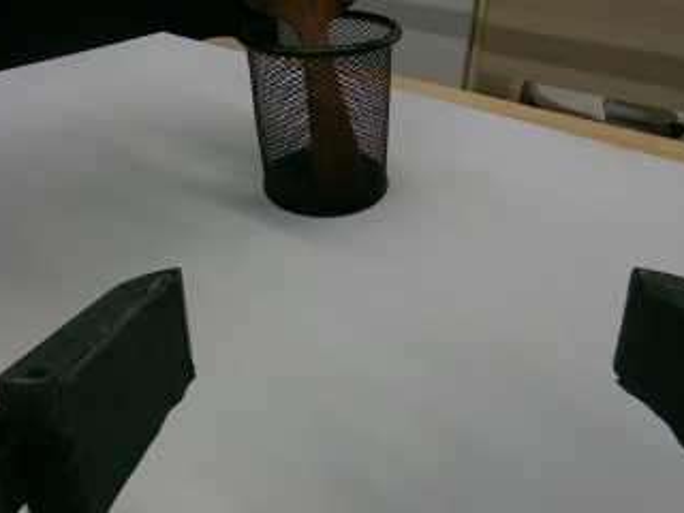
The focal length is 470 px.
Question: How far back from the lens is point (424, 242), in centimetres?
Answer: 26.5cm

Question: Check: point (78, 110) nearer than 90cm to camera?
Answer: yes

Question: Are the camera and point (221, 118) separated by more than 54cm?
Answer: no

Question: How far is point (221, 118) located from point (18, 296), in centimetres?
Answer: 22.4cm

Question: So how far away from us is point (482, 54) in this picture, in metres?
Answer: 1.410m

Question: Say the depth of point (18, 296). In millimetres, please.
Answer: 234mm

